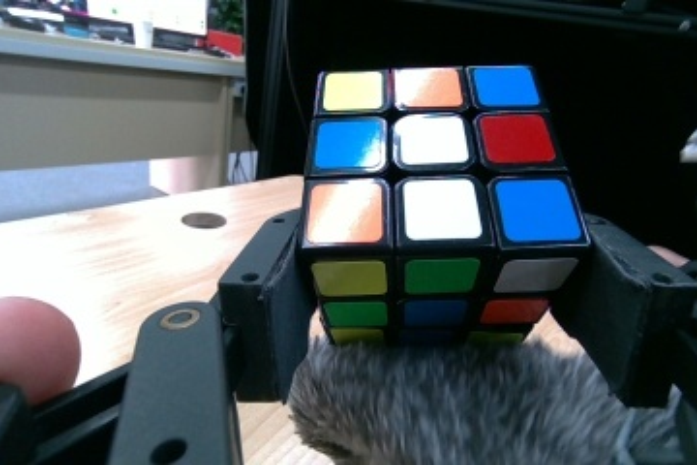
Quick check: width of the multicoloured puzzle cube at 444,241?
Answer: approximately 5.8 cm
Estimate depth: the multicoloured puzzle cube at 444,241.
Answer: approximately 8.3 cm
